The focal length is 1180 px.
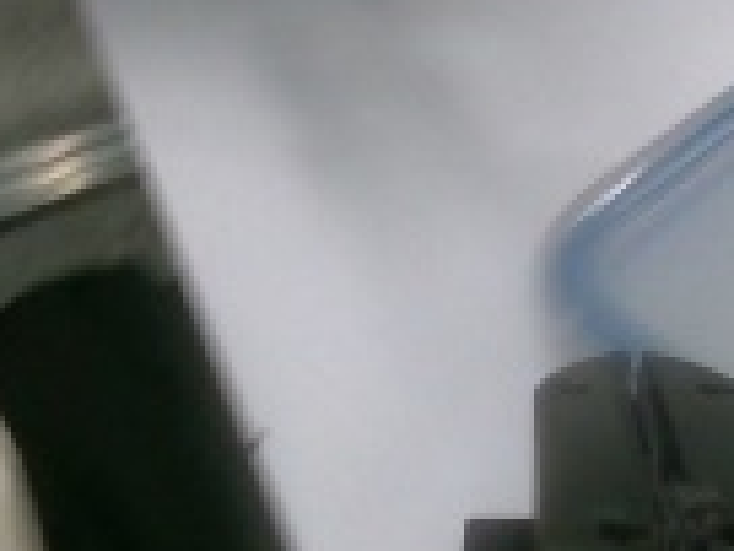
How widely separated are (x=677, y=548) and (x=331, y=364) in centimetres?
15.9

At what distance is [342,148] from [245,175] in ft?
0.08

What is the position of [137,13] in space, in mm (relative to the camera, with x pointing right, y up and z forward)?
(-61, 70, 338)

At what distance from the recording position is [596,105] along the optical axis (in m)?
0.28

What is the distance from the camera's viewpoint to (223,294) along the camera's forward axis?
253mm

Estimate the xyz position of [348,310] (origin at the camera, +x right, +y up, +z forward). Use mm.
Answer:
(-3, -8, 243)

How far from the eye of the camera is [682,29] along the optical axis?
29.0 centimetres

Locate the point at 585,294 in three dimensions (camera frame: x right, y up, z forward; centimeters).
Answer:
(4.4, -0.4, 23.4)

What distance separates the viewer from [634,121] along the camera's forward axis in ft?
0.88

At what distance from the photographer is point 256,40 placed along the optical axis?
0.32 metres

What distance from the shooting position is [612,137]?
266 millimetres

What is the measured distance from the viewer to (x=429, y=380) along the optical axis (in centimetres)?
22.5

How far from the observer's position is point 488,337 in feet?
0.76

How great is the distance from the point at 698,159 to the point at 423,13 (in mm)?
92

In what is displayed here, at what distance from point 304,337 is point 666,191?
0.273ft

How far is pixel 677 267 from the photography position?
0.23 metres

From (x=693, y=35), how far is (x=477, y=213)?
0.08 meters
